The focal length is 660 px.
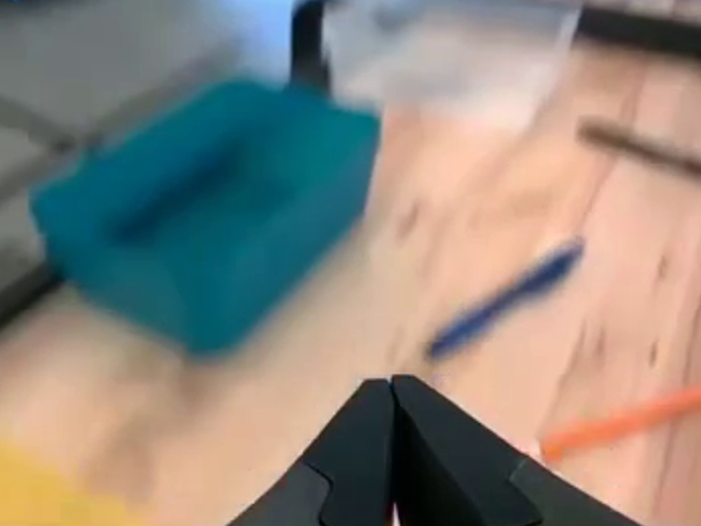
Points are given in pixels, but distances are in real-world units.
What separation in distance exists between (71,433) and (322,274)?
163 millimetres

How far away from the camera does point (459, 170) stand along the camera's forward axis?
1.571 feet

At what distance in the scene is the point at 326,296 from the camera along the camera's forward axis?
0.373 meters

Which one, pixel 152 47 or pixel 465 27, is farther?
pixel 152 47

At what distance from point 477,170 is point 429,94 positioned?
0.087 m

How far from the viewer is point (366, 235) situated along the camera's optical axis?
41.7 centimetres

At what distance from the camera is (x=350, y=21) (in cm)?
52.5

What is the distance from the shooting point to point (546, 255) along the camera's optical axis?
1.340 ft

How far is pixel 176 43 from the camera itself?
254.5 centimetres

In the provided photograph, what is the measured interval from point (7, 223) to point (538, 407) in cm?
170.0

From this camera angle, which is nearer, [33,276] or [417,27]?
[33,276]

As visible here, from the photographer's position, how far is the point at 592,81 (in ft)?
1.950

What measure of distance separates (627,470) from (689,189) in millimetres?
254

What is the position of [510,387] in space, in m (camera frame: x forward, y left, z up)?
(0.327, -0.079, -0.062)

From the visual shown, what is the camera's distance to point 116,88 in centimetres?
226.3

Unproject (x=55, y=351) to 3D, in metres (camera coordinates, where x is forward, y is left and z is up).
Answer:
(0.332, 0.154, -0.046)

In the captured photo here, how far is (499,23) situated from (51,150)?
1723 mm

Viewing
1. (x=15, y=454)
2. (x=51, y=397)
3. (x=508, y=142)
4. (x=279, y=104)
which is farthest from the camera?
(x=508, y=142)

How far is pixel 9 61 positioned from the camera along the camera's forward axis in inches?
95.10

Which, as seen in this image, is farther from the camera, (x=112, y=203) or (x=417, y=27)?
(x=417, y=27)

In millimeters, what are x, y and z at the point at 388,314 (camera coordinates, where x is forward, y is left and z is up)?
(363, -21, -29)

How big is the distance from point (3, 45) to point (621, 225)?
106.95 inches

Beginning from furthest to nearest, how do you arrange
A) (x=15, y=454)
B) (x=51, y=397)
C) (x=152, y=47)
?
(x=152, y=47)
(x=51, y=397)
(x=15, y=454)
